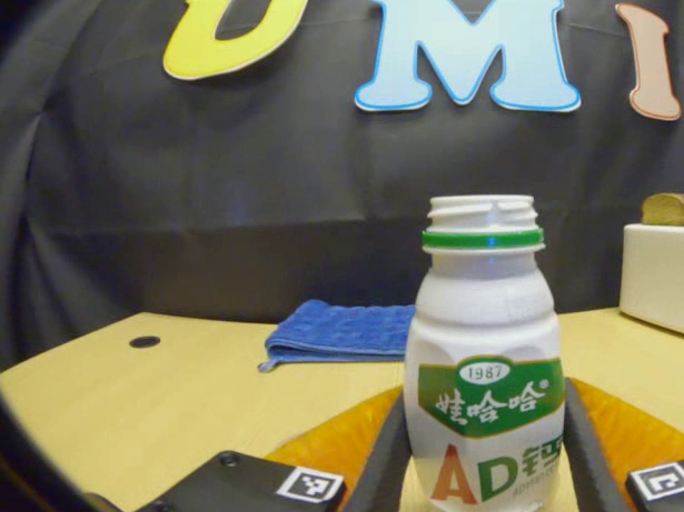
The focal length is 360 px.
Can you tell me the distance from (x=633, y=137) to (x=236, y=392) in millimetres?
762

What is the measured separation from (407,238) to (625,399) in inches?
15.45

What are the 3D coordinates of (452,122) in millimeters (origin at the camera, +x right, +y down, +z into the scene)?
(158, -235, 493)

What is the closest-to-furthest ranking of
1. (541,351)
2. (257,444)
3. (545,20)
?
(541,351) < (257,444) < (545,20)

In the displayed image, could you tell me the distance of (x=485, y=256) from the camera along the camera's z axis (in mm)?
89

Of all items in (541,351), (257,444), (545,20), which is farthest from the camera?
(545,20)

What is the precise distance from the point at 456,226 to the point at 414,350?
4.5 cm

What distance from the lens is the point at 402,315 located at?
527 mm

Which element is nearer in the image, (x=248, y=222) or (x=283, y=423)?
(x=283, y=423)

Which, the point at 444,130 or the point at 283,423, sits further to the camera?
the point at 444,130

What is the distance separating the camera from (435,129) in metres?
0.501

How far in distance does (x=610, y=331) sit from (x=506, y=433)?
44.6 centimetres

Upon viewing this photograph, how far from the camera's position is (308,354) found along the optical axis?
0.465m

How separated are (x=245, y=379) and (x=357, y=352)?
15.5cm

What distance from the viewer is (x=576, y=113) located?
1.467 feet

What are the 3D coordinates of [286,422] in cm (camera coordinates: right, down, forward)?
(-7.1, 18.4, 32.1)

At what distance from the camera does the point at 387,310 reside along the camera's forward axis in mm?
550

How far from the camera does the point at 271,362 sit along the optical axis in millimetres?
454

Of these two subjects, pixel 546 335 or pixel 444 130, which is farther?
pixel 444 130

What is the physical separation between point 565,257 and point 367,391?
0.400 metres

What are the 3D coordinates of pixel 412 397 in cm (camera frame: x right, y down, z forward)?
(1.9, 5.2, 10.5)

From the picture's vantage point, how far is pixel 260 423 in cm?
32.0

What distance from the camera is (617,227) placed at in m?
0.466
